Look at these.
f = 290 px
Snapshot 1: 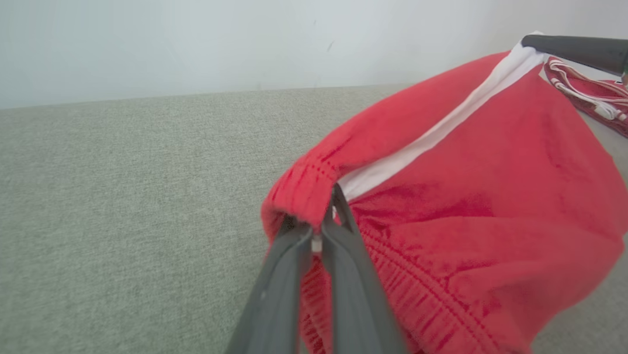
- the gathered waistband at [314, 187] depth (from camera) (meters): 0.09
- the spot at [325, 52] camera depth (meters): 0.50
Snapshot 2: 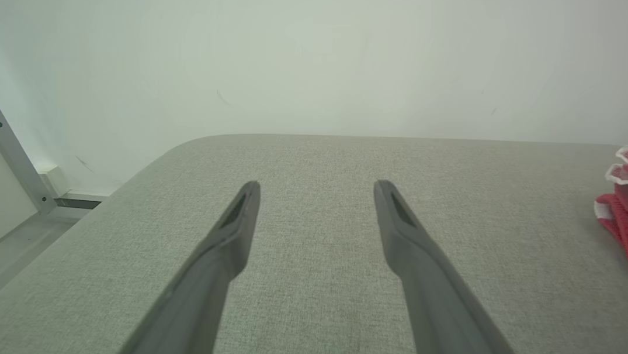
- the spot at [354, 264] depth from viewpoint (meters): 0.24
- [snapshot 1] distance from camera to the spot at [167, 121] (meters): 0.25
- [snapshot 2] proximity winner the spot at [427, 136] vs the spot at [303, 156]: spot at [303, 156]
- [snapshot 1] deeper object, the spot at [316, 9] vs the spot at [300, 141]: spot at [316, 9]
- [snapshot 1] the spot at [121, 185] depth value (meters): 0.18
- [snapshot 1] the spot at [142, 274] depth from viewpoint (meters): 0.14
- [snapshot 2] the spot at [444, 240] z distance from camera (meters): 0.25
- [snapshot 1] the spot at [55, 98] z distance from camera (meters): 0.39
